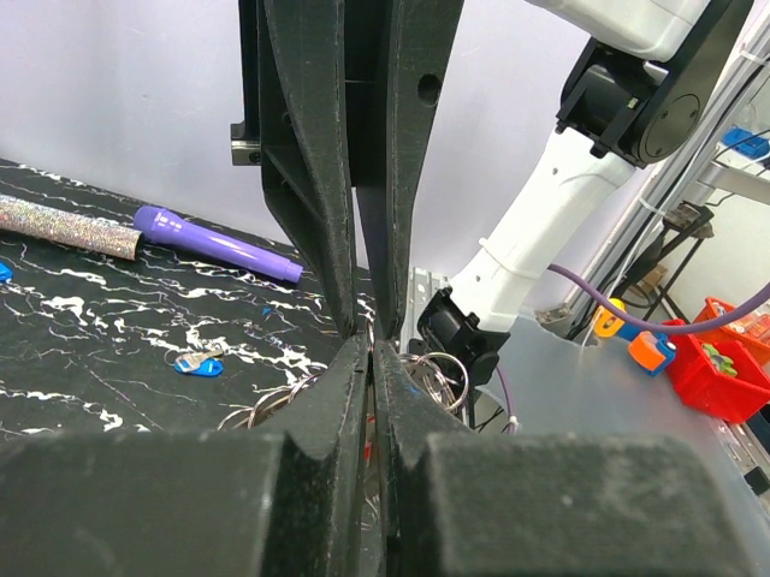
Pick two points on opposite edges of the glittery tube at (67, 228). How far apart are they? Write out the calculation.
True size ≈ 3.9 cm
Opposite edges: (64, 243), (71, 213)
Apparent size = √((71 − 64)² + (243 − 213)²) = 31 px
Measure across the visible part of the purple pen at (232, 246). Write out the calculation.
True size ≈ 23.1 cm
Opposite edges: (133, 218), (302, 267)
Apparent size = √((302 − 133)² + (267 − 218)²) = 176 px
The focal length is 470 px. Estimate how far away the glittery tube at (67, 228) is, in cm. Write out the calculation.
Distance from the camera = focal length × true size / apparent size = 470 × 3.9 / 31 = 59.1 cm
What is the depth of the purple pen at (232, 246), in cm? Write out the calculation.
Distance from the camera = focal length × true size / apparent size = 470 × 23.1 / 176 = 61.7 cm
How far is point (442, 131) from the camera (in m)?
0.67
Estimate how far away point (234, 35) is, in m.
0.61
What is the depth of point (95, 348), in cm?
48.2
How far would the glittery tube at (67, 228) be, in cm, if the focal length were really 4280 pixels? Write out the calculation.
Distance from the camera = focal length × true size / apparent size = 4280 × 3.9 / 31 = 538.5 cm
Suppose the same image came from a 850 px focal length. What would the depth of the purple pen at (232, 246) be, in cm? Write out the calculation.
Distance from the camera = focal length × true size / apparent size = 850 × 23.1 / 176 = 111.6 cm
